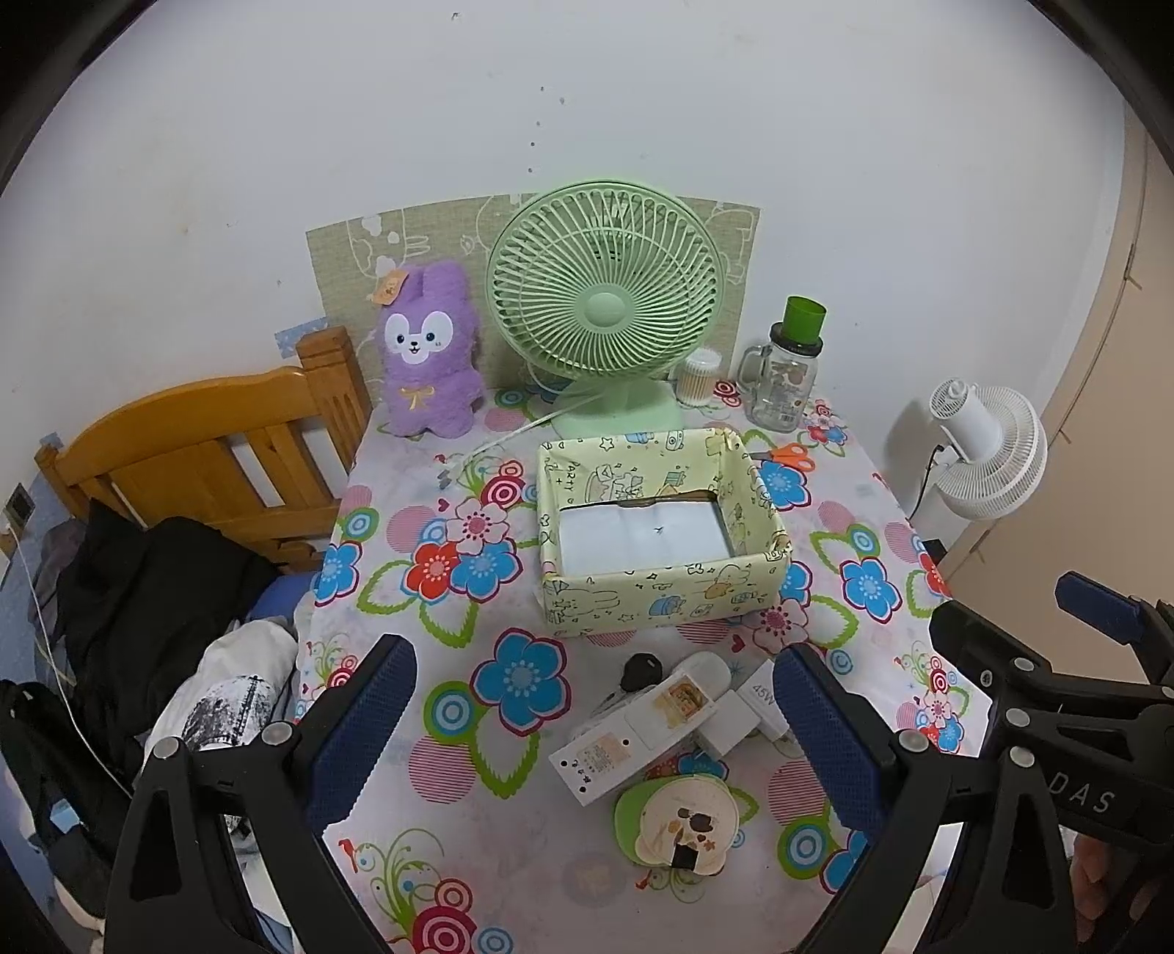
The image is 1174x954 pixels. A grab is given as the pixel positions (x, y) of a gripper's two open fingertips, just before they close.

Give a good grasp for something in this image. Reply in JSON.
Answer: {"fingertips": [[606, 710], [659, 776]]}

